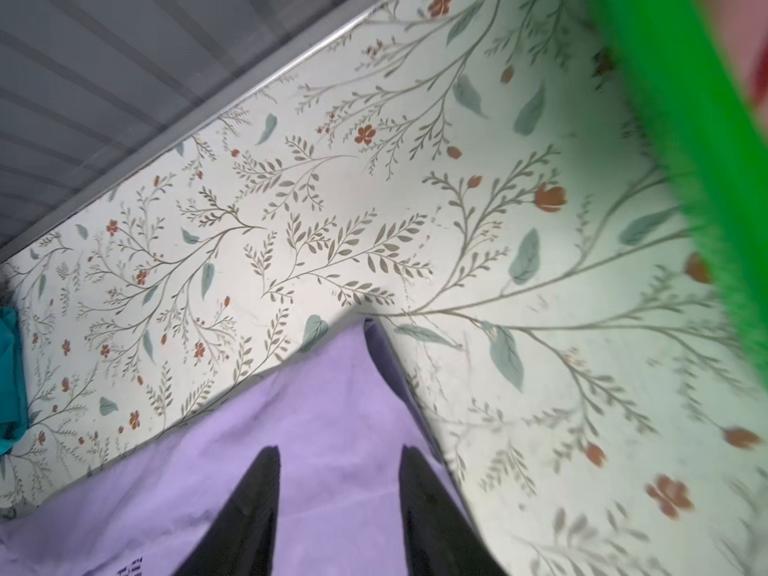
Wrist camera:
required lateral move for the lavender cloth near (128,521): Left
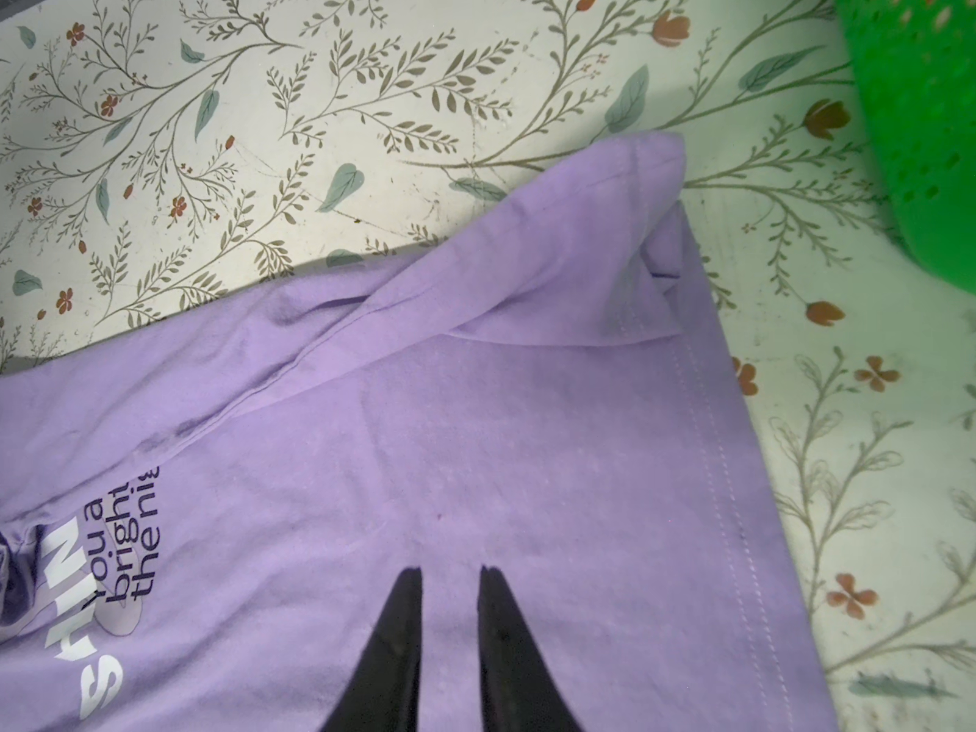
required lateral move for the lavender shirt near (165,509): Left
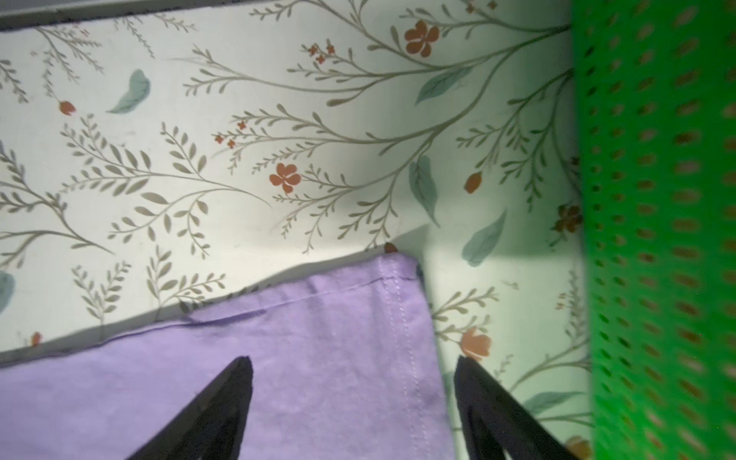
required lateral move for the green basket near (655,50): Right
